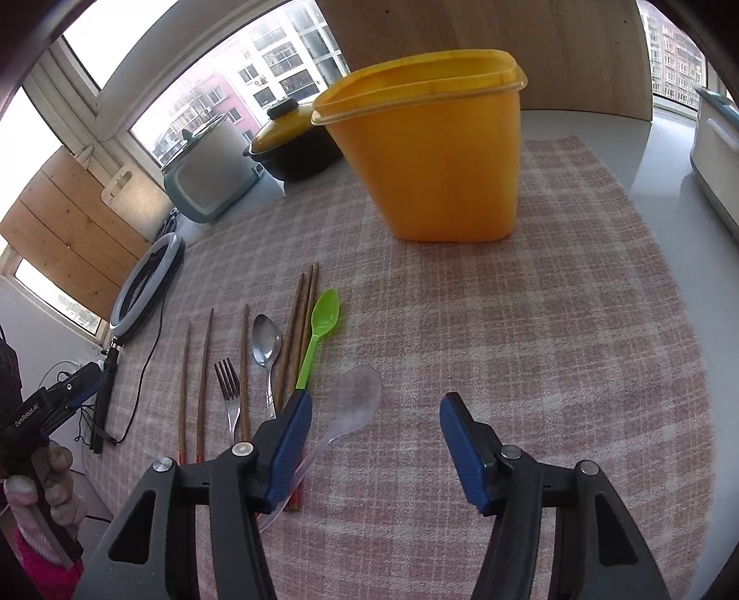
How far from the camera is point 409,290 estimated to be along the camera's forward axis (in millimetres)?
224

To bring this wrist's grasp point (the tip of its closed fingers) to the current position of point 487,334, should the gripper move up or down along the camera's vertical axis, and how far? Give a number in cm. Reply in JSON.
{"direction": "up", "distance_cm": 2.7}

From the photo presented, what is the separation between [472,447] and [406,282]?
0.552 feet

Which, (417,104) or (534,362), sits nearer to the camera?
(417,104)

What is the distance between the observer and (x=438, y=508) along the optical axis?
142 mm

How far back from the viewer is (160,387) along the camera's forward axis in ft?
0.953

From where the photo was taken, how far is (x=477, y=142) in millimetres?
133

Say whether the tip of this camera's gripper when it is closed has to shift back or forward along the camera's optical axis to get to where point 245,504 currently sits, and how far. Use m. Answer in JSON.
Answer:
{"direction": "back", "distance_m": 0.075}

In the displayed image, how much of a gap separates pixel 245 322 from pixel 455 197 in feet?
0.753

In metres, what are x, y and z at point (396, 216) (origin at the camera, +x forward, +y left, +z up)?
(0.219, -0.020, 0.085)

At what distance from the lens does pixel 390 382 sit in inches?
7.61

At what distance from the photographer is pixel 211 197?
0.416m

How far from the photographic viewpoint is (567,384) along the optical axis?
0.481 ft

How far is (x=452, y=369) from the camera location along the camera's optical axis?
0.182 metres

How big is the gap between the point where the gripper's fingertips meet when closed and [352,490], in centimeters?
8.6

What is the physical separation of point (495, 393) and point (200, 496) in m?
0.165

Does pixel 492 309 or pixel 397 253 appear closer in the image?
pixel 492 309

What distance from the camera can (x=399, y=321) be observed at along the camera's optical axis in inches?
8.44

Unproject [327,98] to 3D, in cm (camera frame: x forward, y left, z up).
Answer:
(16.5, 3.4, 17.0)

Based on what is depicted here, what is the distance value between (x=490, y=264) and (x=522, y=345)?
0.072 m

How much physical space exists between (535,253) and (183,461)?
38.6cm

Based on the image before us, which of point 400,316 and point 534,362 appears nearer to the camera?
point 534,362

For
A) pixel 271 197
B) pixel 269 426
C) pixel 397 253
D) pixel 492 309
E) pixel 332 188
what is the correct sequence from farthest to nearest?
pixel 271 197, pixel 332 188, pixel 397 253, pixel 492 309, pixel 269 426

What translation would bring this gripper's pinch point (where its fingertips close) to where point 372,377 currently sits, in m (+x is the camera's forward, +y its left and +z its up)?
(0.070, 0.001, -0.004)

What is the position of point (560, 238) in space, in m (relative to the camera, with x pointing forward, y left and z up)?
(0.194, -0.159, 0.070)

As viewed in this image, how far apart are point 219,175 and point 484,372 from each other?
0.505m

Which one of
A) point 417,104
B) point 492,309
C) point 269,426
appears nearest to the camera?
point 269,426
